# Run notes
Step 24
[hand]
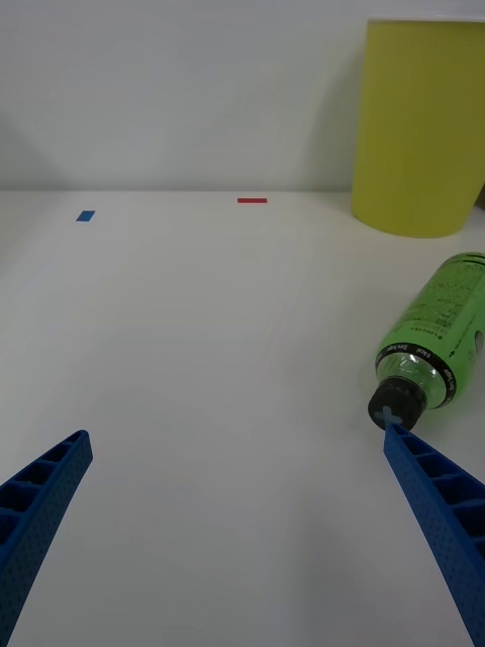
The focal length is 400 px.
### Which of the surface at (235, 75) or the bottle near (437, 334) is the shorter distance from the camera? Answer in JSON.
{"result": "bottle near (437, 334)"}

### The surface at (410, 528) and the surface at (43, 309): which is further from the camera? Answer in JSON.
{"result": "surface at (43, 309)"}

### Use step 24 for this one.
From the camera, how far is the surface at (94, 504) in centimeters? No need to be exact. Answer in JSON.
{"result_cm": 24}

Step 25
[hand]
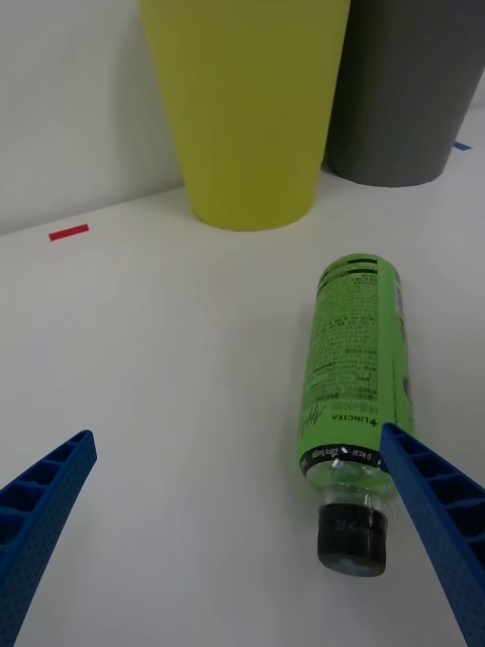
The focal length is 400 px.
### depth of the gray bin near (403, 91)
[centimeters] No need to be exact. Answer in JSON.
{"result_cm": 43}

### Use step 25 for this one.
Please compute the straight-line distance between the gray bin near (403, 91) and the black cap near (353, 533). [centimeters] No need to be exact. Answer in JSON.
{"result_cm": 45}

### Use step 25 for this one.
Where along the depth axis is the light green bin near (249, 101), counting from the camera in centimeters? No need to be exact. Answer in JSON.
{"result_cm": 35}

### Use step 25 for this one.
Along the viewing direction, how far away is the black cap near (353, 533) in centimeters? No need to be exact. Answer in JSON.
{"result_cm": 17}

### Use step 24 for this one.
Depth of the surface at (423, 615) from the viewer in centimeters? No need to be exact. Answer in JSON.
{"result_cm": 19}

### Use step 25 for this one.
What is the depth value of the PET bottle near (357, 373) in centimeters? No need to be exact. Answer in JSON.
{"result_cm": 22}

